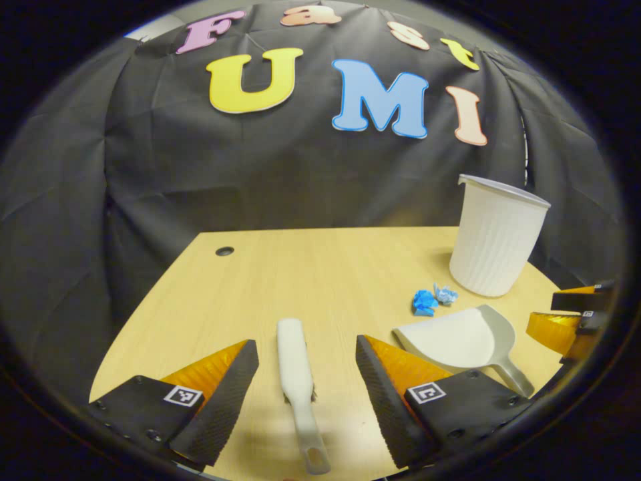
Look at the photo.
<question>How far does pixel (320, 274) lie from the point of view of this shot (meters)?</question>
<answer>0.488</answer>
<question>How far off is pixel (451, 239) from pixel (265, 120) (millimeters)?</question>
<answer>760</answer>
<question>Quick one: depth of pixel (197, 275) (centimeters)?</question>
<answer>45.2</answer>
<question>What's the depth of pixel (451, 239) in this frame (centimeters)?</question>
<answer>67.4</answer>
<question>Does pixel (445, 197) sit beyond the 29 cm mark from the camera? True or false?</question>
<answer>true</answer>
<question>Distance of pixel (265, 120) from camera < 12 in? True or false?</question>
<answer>false</answer>
